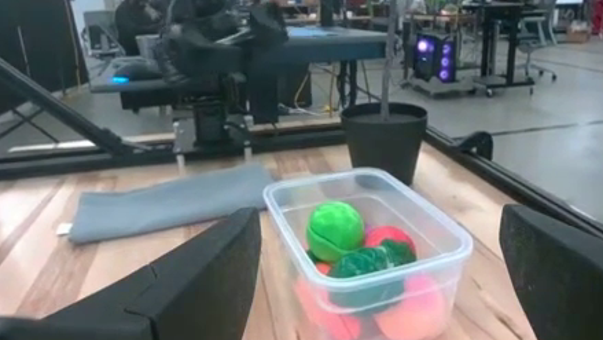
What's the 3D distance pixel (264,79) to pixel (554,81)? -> approximately 4.97m
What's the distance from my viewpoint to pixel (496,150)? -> approximately 3.22m
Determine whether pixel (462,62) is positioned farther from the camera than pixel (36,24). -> yes
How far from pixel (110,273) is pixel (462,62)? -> approximately 5.26m
